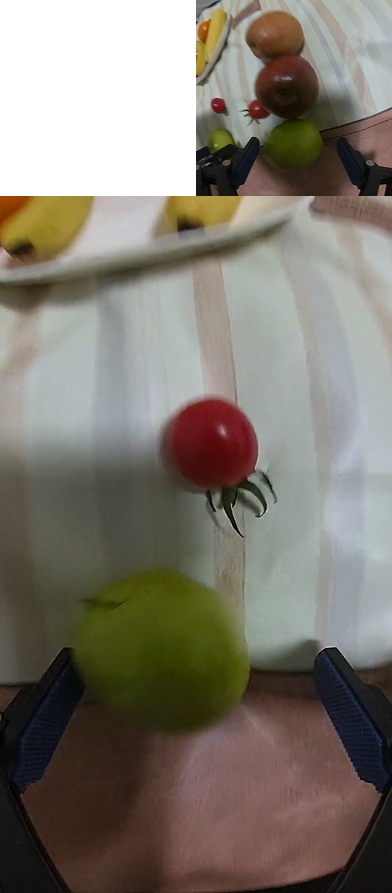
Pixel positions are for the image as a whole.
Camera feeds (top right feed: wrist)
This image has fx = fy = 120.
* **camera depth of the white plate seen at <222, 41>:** 18 cm
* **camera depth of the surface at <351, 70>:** 11 cm
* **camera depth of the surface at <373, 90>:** 10 cm
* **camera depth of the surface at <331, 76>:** 12 cm
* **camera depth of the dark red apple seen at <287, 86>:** 10 cm
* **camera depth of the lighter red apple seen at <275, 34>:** 11 cm
